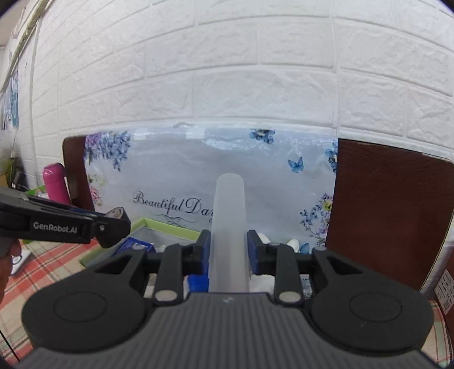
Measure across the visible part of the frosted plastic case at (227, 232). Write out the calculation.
Actual size ≈ 2.3 cm
Edge pixels: (211, 232), (246, 232)
Apparent size = 246 - 211 = 35 px
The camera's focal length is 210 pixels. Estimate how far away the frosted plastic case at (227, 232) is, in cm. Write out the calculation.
Depth = focal length × actual size / apparent size = 210 × 2.3 / 35 = 13.8 cm
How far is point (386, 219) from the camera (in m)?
0.216
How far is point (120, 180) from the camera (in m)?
0.365
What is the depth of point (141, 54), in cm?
30.2
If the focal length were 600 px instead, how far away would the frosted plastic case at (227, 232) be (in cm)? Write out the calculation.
Depth = focal length × actual size / apparent size = 600 × 2.3 / 35 = 39.4 cm
